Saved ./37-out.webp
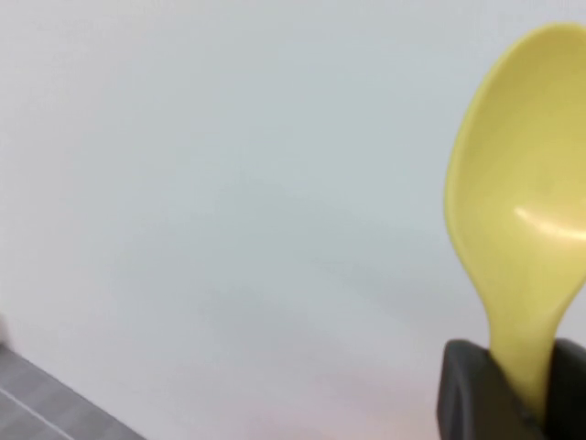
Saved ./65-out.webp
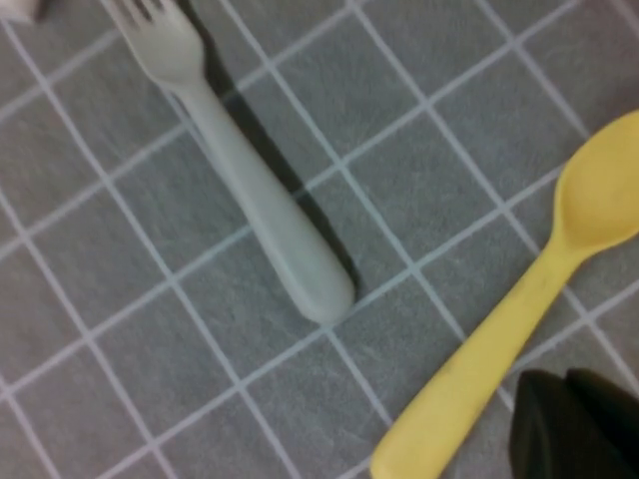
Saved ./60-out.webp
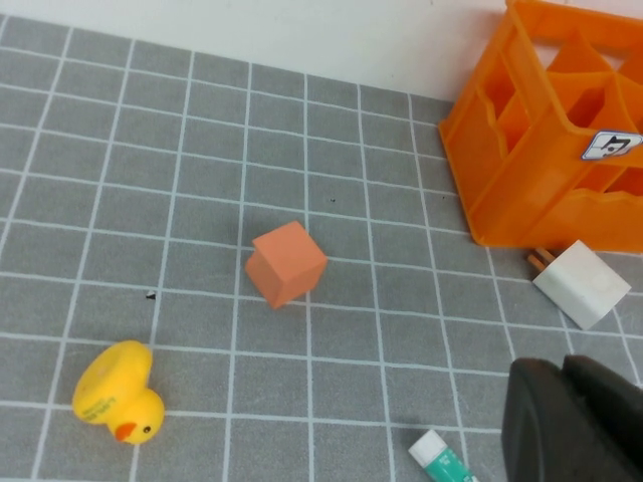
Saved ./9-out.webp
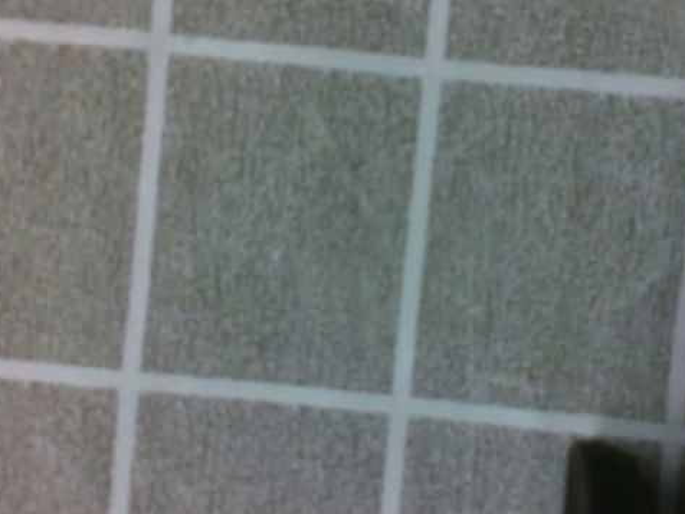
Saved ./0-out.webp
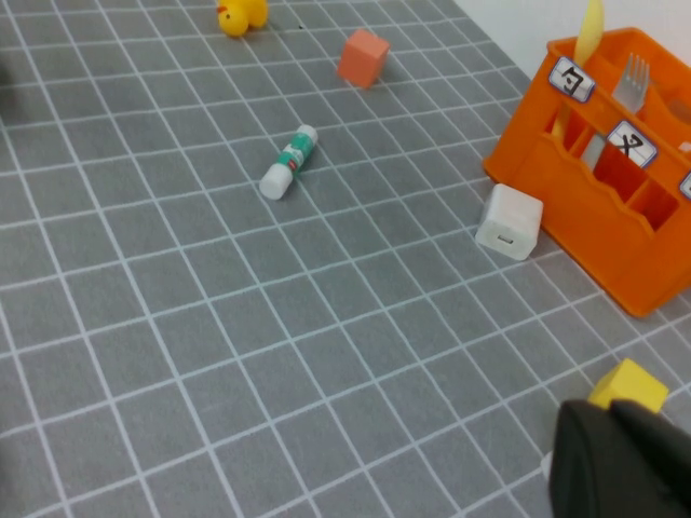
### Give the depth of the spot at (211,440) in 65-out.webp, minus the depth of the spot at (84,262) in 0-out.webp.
-19.1 centimeters

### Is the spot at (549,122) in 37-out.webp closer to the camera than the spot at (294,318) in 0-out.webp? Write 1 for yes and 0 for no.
1

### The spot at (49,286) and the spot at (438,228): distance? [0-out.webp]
29.6 centimeters

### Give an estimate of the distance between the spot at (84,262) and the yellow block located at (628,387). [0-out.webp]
38.2 centimeters

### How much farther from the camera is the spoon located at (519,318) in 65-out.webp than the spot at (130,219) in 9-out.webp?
9.1 centimeters

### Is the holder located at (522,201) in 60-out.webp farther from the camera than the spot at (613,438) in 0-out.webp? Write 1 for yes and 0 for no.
1

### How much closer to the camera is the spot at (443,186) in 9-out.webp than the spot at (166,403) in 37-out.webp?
32.9 centimeters

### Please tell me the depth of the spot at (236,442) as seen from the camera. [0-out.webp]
39.3 centimeters

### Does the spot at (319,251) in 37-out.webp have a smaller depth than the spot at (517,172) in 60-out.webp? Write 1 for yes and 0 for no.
1

